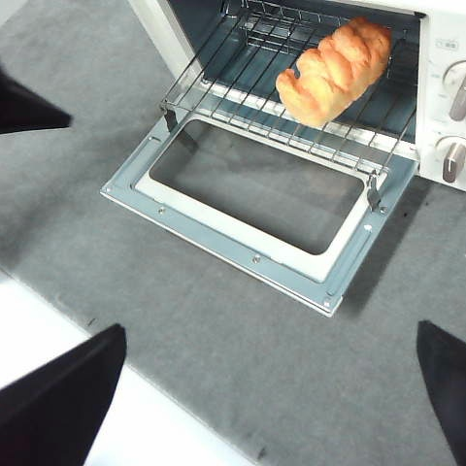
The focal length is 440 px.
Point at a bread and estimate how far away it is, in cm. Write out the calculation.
Location: (337, 70)
Edges: (289, 111), (385, 27)
Span in pixels = sqrt((385 - 289)^2 + (111 - 27)^2) = 128 px
Real span ≈ 11.0 cm
Depth = focal length * real span / span in pixels = 440 * 11.0 / 128 = 37.8 cm
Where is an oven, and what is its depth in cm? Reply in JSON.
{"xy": [287, 199], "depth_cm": 46.8}
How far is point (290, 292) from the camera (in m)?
0.379
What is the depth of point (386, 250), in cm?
41.1
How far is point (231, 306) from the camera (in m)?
0.425
